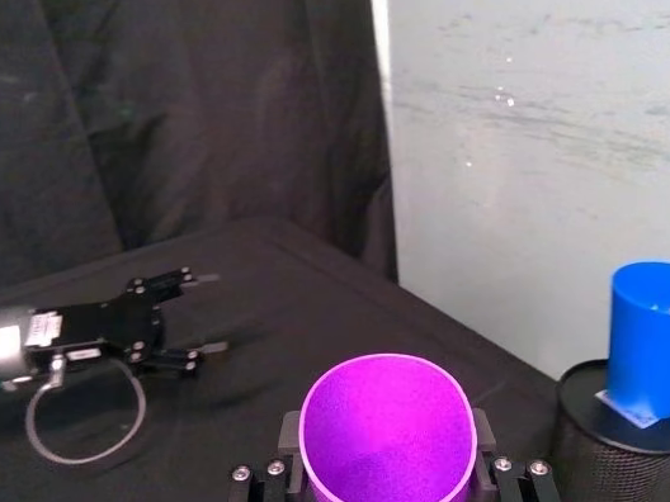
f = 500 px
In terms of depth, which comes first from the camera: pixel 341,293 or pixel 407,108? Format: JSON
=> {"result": "pixel 341,293"}
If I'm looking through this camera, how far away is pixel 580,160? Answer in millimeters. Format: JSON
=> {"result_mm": 665}
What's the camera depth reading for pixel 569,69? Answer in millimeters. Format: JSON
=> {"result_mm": 643}
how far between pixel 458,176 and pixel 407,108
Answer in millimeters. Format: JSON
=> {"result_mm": 177}
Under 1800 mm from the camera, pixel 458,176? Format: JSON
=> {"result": true}
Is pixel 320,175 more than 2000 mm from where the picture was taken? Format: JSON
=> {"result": false}
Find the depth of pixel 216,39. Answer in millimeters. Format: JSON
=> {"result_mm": 777}
